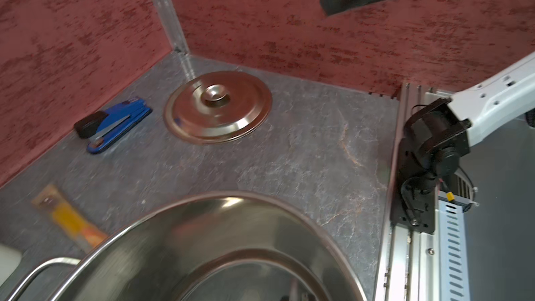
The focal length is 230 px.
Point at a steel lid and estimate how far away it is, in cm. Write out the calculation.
Position in the image: (218, 106)
Endpoints: (164, 113), (271, 100)
Size in pixels = √((271 - 164)² + (113 - 100)²) = 108 px
Physical size ≈ 26.2 cm
Distance from the camera = focal length · physical size / size in pixels = 230 · 26.2 / 108 = 55.8 cm
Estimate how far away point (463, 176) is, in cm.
44.7
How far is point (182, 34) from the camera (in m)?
0.749
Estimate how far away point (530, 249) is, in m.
0.369
